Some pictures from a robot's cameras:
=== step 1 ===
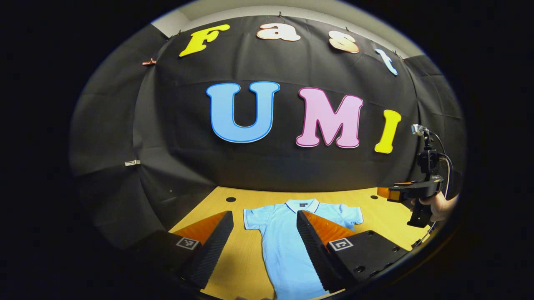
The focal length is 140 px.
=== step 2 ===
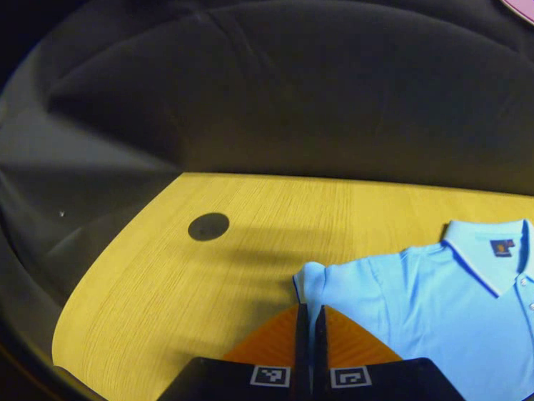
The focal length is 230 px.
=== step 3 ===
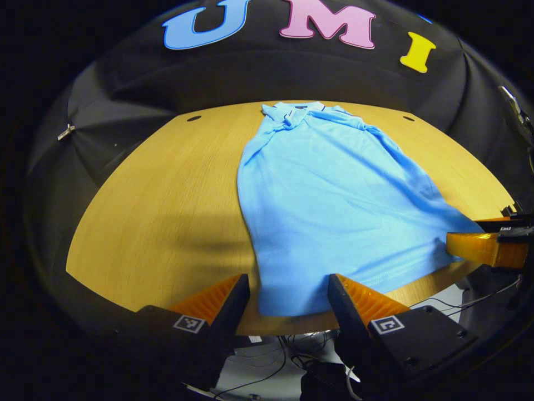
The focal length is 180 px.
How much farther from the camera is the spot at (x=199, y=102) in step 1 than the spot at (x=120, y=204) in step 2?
18.5 cm

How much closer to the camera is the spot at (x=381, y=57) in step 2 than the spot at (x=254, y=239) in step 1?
21.1 cm

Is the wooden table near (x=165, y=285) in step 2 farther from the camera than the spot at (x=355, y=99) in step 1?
no

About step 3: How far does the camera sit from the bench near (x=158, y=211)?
21.8 cm

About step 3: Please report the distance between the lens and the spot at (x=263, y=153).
28.5 cm

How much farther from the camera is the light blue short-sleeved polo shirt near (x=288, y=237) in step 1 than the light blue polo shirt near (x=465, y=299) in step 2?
23.2 cm

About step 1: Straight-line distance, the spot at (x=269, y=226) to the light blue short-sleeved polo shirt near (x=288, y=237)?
9.0 cm

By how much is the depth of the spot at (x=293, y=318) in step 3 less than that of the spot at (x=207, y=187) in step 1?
60.9 cm

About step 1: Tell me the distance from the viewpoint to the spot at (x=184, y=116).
56.2 cm

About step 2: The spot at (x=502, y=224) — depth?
17.8 cm

